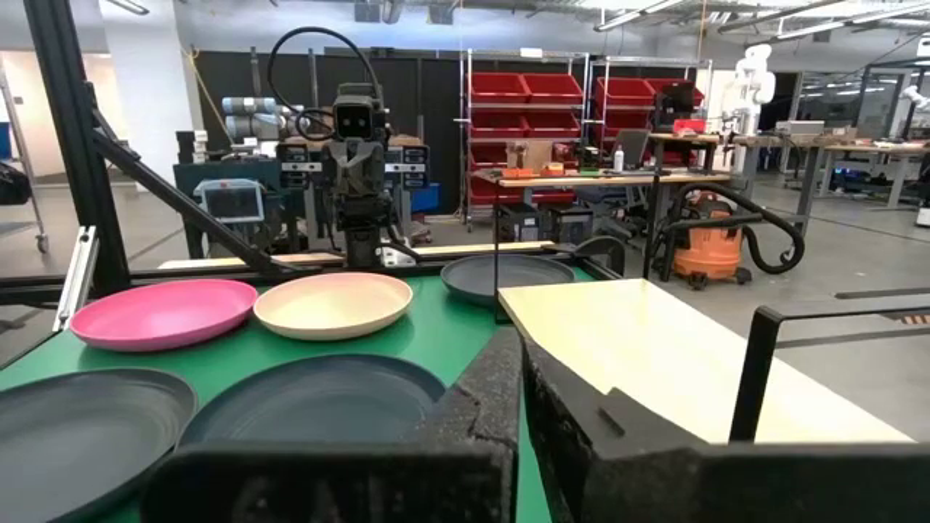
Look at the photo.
- TCP to the dark plate at (92, 423), side/vertical/depth components?
- It needs 30.4 cm to the left, 18.9 cm down and 20.1 cm forward.
